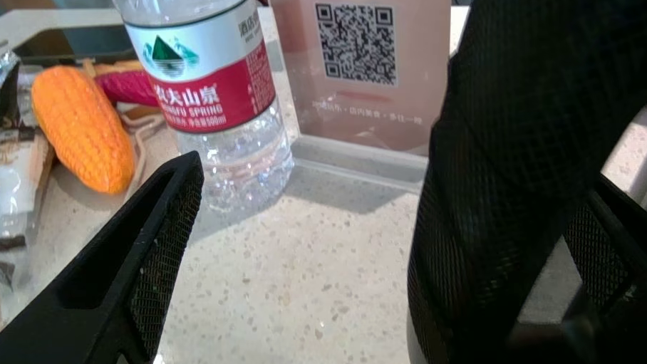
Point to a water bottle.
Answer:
[202, 65]

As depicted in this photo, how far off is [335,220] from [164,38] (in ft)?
0.417

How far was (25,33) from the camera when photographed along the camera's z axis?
0.583 meters

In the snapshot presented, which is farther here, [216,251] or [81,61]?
[81,61]

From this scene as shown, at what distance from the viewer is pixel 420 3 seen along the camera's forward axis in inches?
8.66

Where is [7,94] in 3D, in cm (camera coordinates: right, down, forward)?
(-24.8, -6.8, 36.9)

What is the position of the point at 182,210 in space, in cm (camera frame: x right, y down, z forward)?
(-3.7, 0.7, 12.3)

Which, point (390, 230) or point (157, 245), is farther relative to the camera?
point (390, 230)

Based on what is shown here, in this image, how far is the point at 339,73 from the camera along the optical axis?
0.880 feet

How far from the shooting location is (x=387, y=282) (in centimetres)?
22.5

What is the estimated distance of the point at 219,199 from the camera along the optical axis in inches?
10.82

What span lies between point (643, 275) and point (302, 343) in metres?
0.150

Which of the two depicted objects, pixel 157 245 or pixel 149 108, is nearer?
pixel 157 245

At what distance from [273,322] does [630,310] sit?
157 mm

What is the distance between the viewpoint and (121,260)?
0.333ft

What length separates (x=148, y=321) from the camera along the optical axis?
99 mm

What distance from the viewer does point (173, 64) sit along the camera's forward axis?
0.214 metres

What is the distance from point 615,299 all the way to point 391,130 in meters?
0.190
